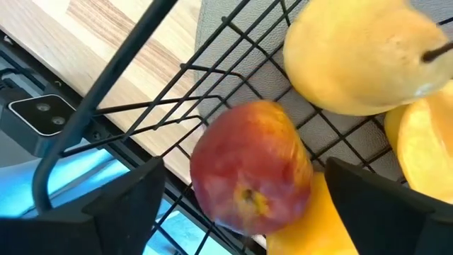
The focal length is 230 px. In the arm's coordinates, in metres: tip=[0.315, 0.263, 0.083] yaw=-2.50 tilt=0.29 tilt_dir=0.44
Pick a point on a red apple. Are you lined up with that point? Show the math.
Red apple: pixel (251, 176)
Going straight down, the gripper lands at: (246, 166)
Offset right in the picture ≈ 0.003 m
Offset up in the picture ≈ -0.003 m
Picture right, in the arm's axes = (cos(yaw), sin(yaw)) = (cos(-2.50), sin(-2.50)) = (-0.801, -0.598)
Picture up, in the arm's axes = (-sin(yaw), cos(yaw)) = (0.598, -0.801)
Move = offset right × picture right + offset up × picture up = 0.003 × (-0.801, -0.598) + (-0.003) × (0.598, -0.801) = (-0.004, 0.001) m
Goal = tip + move = (0.315, 0.263) + (-0.004, 0.001) = (0.311, 0.264) m
Distance to move = √((-0.004)² + 0.001²) = 0.004 m
Lined up (within 0.02 m)? 0.004 < 0.02, so yes
